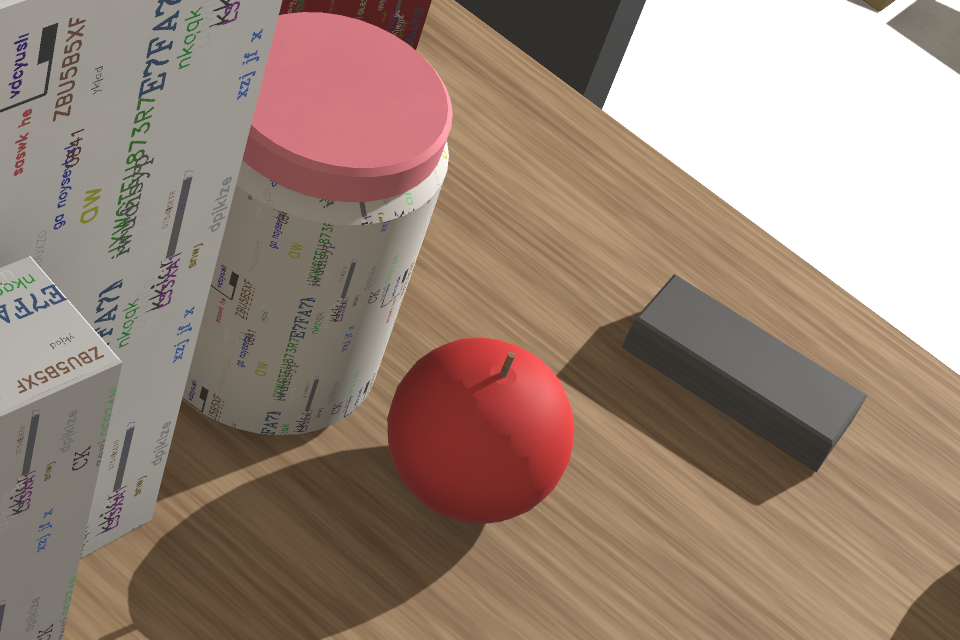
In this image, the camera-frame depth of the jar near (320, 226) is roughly 68.1 centimetres.
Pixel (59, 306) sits 54.4 centimetres from the camera.
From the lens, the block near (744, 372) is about 82.0 centimetres away.
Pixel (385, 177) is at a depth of 67.7 centimetres.
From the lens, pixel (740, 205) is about 211.4 centimetres away.
